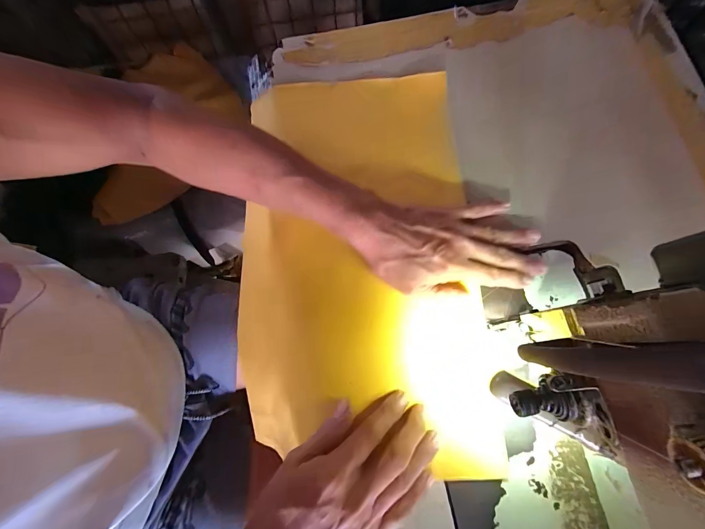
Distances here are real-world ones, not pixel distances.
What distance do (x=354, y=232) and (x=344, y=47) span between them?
9.93 inches

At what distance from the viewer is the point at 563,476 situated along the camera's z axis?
0.867 ft

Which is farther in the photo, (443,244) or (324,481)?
(443,244)

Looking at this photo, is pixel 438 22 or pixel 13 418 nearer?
pixel 13 418

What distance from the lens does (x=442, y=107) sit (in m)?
0.337

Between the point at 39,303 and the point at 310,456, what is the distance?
0.241 m

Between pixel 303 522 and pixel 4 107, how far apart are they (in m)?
0.333

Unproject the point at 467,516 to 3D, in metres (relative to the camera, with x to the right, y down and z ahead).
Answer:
(0.095, 0.207, 0.258)

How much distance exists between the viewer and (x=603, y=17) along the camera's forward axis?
15.03 inches

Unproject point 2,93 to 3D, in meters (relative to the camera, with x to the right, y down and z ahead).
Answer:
(-0.223, -0.109, 0.200)

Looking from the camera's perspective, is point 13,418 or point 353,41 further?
point 353,41

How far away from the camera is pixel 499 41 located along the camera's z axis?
37.5 cm

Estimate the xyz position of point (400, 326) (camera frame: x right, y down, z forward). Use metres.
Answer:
(0.048, 0.061, 0.310)

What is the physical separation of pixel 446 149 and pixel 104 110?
303 millimetres

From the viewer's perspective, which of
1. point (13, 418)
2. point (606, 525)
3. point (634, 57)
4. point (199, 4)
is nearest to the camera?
point (13, 418)

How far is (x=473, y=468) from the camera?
0.861ft

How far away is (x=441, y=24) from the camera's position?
1.242 feet

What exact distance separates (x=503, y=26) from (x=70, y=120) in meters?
0.450

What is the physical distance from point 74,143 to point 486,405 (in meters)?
0.391

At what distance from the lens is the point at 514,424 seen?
0.273 meters

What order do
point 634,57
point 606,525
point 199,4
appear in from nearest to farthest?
point 606,525
point 634,57
point 199,4

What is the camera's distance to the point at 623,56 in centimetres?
37.0

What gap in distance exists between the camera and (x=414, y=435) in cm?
25.2
